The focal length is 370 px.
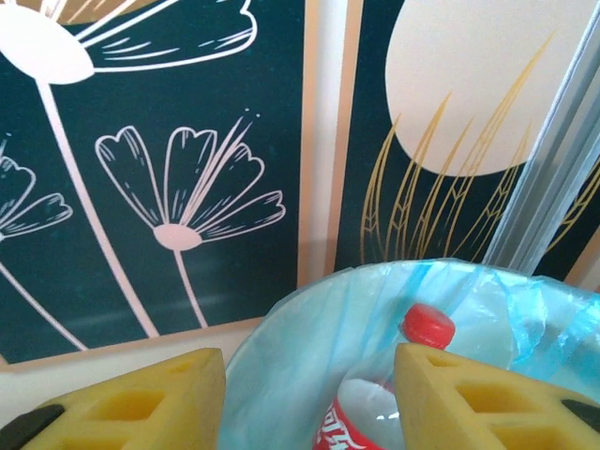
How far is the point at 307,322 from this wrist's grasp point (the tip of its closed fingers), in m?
0.126

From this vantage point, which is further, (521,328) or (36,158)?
(36,158)

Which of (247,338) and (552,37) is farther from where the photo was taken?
(552,37)

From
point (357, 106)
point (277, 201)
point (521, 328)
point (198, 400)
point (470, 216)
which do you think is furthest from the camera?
point (470, 216)

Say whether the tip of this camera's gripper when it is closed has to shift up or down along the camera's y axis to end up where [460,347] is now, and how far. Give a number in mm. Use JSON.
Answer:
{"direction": "down", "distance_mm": 45}

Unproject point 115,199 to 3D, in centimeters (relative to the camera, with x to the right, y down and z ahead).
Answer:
(-15.0, -2.4, 30.1)

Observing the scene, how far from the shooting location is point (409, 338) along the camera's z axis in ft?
0.771

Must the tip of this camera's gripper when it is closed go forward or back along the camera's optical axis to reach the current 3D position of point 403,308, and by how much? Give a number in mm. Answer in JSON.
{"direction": "forward", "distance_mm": 156}

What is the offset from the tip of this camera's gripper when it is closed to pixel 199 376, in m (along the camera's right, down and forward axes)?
(-0.023, -0.004, -0.018)

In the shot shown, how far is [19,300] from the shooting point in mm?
335

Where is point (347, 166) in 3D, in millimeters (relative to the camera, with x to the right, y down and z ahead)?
(44, -57, 340)

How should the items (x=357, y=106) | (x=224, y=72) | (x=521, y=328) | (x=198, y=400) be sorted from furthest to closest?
(x=357, y=106)
(x=224, y=72)
(x=521, y=328)
(x=198, y=400)

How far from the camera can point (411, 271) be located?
0.242m

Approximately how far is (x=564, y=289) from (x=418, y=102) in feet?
0.605

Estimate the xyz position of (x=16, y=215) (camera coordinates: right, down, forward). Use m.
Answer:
(-0.222, -0.011, 0.287)

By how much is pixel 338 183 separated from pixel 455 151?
12.1cm

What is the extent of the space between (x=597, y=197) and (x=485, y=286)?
0.228 metres

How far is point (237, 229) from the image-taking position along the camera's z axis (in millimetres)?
351

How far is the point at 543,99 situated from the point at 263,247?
30.5 cm

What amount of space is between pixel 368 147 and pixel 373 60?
7.5 centimetres

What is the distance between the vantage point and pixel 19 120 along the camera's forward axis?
24.9cm

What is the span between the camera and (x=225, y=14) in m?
0.243

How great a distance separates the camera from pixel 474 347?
0.243m

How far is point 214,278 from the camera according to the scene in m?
0.381

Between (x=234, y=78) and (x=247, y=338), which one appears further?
(x=234, y=78)

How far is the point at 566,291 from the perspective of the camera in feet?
0.724

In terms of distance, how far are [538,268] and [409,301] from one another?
0.290 metres
